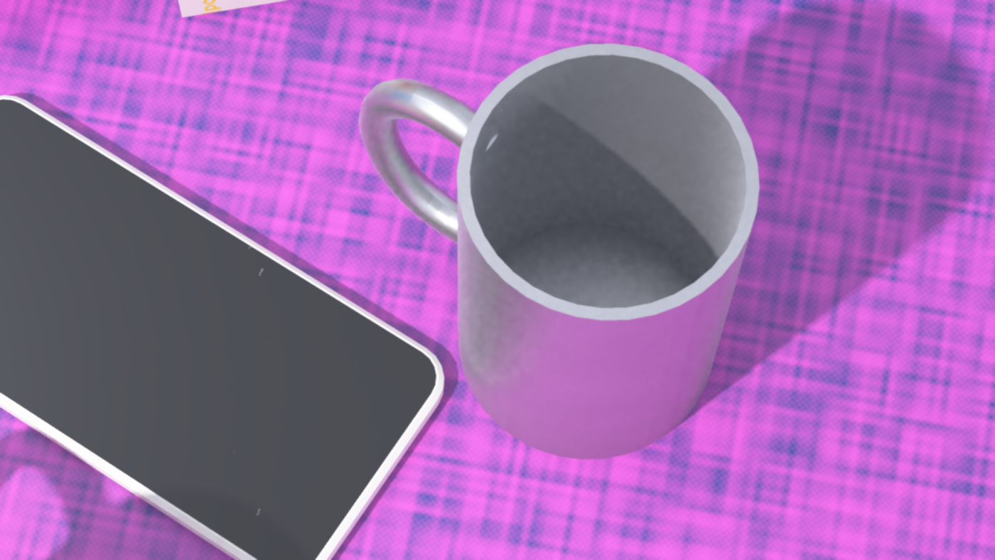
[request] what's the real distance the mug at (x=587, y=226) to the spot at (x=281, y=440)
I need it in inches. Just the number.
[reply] 4.1
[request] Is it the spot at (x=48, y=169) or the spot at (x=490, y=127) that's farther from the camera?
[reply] spot at (x=48, y=169)
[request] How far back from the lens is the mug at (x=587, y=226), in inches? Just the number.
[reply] 26.6
